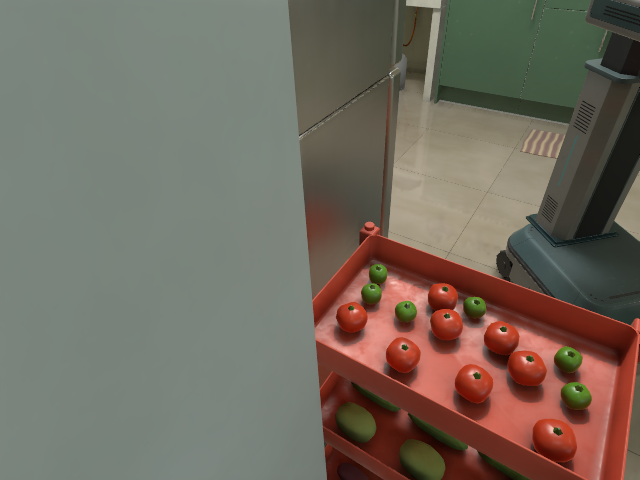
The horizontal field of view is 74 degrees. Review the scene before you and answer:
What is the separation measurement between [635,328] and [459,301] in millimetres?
284

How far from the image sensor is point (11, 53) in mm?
179

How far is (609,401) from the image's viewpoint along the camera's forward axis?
2.214ft

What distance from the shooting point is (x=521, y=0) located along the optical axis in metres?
2.705

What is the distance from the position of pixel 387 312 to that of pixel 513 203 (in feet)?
5.903

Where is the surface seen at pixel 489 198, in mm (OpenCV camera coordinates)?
(948, -232, 2381)

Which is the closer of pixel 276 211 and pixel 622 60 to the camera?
pixel 276 211

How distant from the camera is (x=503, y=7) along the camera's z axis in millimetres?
2780

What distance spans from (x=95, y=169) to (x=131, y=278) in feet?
0.251

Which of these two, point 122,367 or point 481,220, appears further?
point 481,220

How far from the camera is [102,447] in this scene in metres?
0.299

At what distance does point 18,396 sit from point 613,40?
65.04 inches

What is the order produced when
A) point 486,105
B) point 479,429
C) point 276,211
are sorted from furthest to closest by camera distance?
1. point 486,105
2. point 479,429
3. point 276,211

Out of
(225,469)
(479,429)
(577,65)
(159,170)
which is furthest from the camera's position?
(577,65)

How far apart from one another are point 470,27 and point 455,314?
2.833 m

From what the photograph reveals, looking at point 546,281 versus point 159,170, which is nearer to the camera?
point 159,170

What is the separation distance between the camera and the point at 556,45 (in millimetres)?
2736

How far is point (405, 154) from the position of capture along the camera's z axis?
2.800m

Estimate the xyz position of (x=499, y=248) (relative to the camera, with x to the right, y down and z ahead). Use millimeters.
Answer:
(869, 41, 2061)

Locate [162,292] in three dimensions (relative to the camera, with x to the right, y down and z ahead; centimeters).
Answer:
(-11.0, 3.7, 29.9)

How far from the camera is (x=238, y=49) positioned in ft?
0.931

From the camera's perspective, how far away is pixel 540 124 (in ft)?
9.994

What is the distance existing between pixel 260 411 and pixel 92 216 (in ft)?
1.119
